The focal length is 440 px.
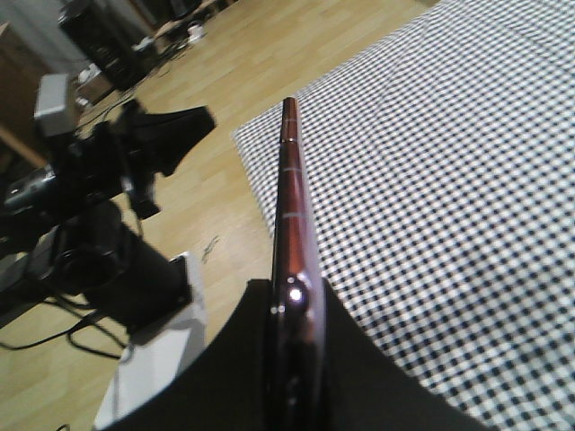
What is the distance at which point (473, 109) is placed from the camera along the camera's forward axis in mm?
920

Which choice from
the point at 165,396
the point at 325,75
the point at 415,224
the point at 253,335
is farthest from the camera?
the point at 325,75

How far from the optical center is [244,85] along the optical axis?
2.520m

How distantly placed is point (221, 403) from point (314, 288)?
4.6 cm

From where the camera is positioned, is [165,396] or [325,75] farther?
[325,75]

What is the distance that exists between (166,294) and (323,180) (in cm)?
52.3

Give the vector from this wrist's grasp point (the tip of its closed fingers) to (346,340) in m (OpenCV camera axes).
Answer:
(0.011, -0.003, -0.036)

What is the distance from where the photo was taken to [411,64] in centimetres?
111.1

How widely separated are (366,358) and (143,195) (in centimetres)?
36.1

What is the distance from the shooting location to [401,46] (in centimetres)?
118.2

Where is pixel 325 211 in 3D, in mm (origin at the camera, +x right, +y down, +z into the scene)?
(74, 22, 921)

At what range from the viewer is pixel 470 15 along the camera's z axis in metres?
1.134

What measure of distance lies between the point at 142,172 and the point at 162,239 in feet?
5.197

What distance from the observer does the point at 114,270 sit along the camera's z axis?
0.455 meters

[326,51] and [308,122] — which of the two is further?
[326,51]

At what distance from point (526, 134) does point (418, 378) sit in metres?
0.489

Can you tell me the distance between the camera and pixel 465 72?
3.302 ft

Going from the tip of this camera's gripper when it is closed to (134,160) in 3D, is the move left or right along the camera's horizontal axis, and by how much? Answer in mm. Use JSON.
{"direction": "left", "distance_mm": 150}

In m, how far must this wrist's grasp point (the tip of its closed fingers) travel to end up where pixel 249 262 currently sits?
1.517

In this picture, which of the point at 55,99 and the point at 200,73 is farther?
the point at 200,73

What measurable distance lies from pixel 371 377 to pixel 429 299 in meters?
0.673

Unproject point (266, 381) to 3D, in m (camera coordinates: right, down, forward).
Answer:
(-0.004, 0.034, 0.084)

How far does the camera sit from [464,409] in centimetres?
58.0

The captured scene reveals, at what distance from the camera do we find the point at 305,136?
3.679 feet

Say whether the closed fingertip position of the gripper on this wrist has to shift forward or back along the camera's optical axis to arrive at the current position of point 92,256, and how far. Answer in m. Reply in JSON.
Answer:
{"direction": "forward", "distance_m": 0.320}

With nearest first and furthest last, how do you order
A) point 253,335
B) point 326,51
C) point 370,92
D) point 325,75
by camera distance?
point 253,335 → point 370,92 → point 325,75 → point 326,51

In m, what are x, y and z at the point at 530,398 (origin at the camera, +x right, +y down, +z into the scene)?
(0.296, 0.244, 0.553)
